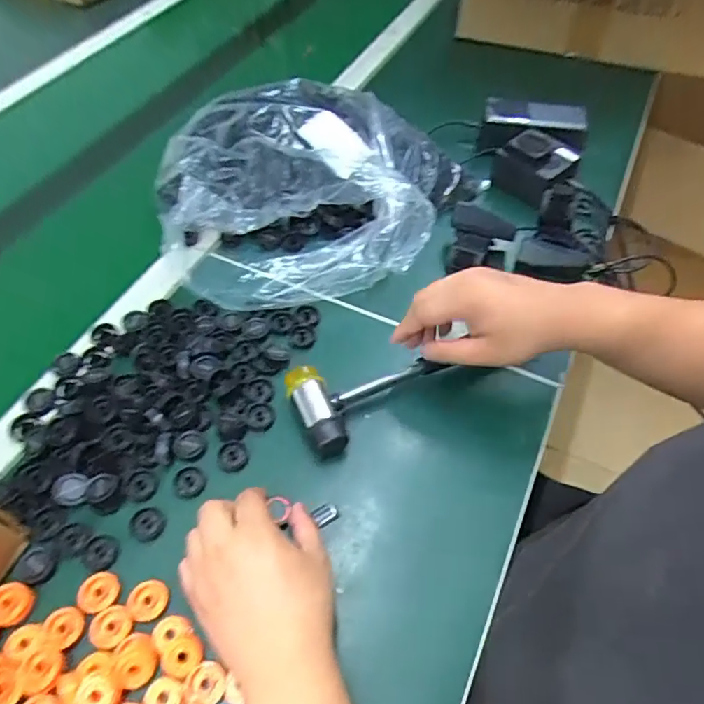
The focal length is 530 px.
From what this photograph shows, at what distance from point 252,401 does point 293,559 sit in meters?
0.172

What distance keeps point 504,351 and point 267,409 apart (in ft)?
0.689

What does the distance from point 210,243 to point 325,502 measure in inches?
12.45

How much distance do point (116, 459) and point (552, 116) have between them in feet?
2.011

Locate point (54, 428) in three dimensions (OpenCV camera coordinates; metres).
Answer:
(-0.250, 0.065, 0.447)

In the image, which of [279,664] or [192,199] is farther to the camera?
[192,199]

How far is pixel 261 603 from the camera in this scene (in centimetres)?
31.6

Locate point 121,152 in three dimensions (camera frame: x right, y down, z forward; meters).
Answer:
(-0.372, -0.321, 0.857)

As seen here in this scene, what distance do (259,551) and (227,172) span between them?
0.416m

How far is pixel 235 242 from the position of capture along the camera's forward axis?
0.596m

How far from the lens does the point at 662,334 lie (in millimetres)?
395

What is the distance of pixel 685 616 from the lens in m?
0.217

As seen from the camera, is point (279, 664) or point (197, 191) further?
point (197, 191)

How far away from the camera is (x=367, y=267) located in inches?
21.27

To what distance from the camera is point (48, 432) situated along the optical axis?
44.4 cm

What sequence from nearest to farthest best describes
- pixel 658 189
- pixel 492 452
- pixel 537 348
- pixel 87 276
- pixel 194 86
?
pixel 537 348 < pixel 492 452 < pixel 87 276 < pixel 658 189 < pixel 194 86

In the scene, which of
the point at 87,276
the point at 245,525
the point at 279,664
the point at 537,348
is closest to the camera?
the point at 279,664

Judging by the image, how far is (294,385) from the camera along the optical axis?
1.534 feet

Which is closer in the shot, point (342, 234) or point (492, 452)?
point (492, 452)

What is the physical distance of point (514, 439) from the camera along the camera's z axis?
46.7 cm

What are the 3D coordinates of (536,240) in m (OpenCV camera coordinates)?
(0.192, -0.116, 0.554)

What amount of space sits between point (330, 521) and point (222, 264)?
310 mm

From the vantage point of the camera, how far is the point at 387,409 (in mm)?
474
